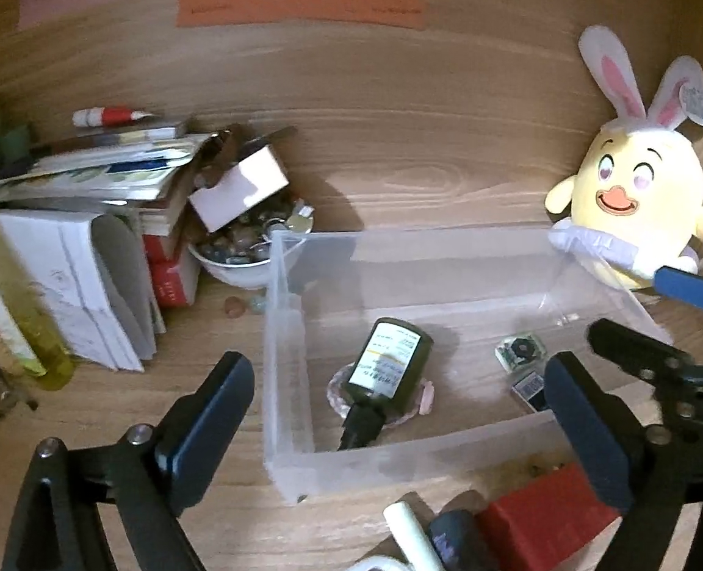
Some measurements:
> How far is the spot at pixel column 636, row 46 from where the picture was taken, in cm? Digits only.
26.2
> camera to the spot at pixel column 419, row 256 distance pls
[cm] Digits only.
27.7
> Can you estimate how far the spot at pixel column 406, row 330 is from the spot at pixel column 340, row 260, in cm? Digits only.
7.8
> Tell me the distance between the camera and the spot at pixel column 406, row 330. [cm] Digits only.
22.1
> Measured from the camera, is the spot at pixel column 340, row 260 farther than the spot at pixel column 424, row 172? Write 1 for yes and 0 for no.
0
